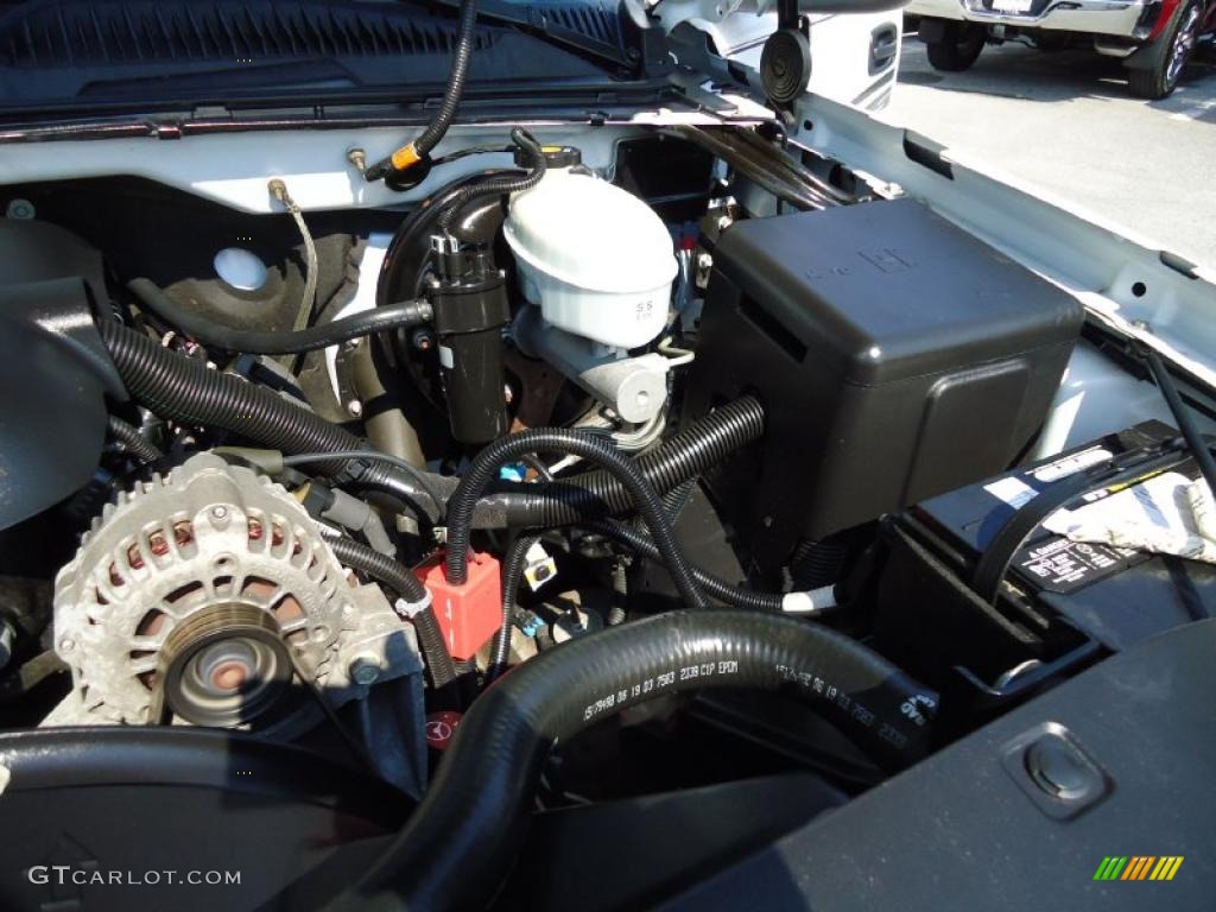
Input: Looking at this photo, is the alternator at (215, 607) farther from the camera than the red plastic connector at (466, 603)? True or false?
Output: false
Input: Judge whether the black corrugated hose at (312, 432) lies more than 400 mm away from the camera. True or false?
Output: true
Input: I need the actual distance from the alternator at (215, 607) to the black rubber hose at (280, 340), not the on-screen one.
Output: about 269 mm
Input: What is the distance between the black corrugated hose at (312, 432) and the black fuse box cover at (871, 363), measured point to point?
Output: about 380 mm
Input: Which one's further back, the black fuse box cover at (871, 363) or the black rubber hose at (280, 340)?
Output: the black rubber hose
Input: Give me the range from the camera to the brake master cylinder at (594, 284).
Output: about 803 mm
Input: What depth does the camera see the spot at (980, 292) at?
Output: about 774 mm
